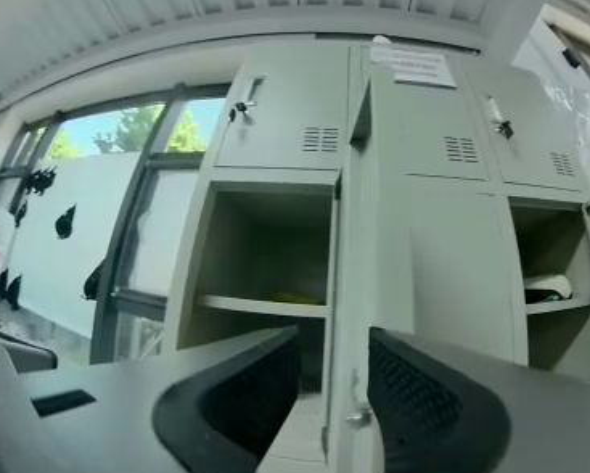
How far does the grey lockers at (455, 222) sit from the spot at (155, 106)?
About 217.3 cm

what is distance between the spot at (254, 184) and the spot at (134, 32)
About 217.5 cm

Distance to the grey lockers at (455, 222) exceeds distance to the spot at (269, 422) by how much?
About 27.8 cm

Which is nearest the camera out of the spot at (254, 184) and the spot at (134, 32)?
The spot at (254, 184)

Which one is deeper in the image, the spot at (434, 12) or the spot at (140, 41)?
The spot at (140, 41)

